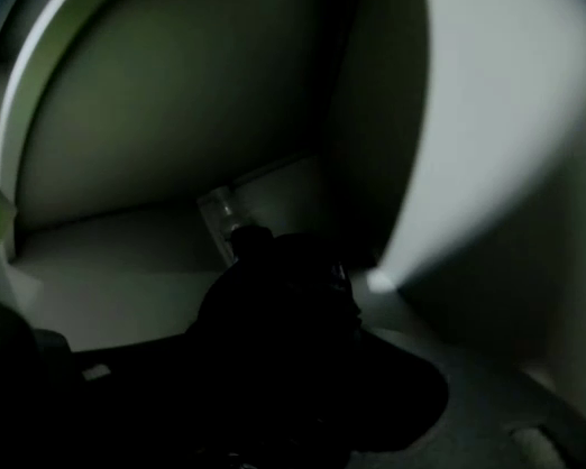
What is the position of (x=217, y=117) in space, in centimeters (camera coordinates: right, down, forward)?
(-6.1, -9.6, 11.7)

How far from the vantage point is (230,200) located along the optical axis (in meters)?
0.315

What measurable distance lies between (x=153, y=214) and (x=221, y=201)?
0.401ft

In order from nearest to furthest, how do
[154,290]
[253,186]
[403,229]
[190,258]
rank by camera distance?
[403,229] < [154,290] < [190,258] < [253,186]

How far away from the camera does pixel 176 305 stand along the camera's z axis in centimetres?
21.6

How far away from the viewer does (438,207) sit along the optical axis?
6.1 centimetres

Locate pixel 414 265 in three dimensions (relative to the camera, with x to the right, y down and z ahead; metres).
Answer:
(0.084, 0.021, 0.101)

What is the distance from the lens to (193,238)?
0.306m

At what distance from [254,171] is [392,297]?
313 millimetres

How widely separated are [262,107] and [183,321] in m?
0.295

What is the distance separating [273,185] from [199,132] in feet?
0.675

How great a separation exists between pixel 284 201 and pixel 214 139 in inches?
7.54

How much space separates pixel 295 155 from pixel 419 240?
286 millimetres

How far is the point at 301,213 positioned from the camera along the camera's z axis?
1.072 feet

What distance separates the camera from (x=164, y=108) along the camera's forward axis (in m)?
0.077

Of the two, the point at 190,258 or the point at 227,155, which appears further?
the point at 190,258

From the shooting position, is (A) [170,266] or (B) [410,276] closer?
(B) [410,276]

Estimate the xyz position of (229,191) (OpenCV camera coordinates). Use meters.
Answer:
(-0.122, -0.084, 0.314)

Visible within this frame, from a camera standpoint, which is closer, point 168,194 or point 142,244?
point 142,244

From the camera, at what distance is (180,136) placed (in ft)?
0.382

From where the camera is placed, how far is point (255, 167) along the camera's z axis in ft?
1.030

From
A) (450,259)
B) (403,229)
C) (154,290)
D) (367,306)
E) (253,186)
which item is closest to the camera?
(450,259)

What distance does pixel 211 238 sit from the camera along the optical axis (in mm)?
360
